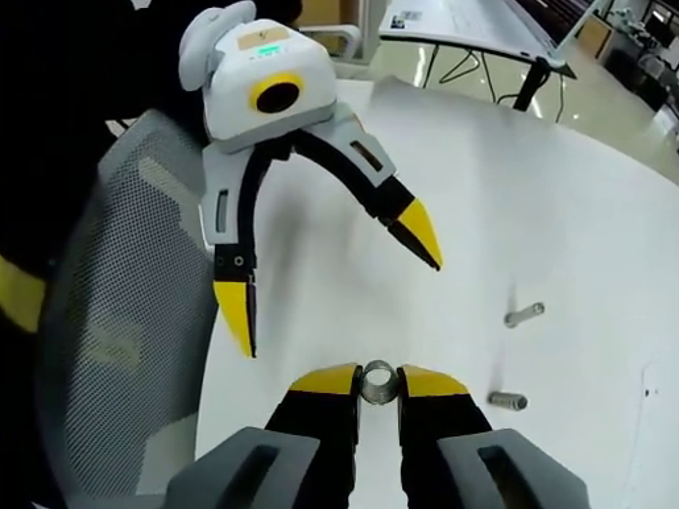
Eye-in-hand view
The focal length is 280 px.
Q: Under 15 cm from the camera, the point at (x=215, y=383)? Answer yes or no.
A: No.
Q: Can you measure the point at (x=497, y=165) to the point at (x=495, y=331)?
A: ~22.9 cm
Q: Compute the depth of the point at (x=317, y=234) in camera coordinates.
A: About 30.5 cm from the camera.
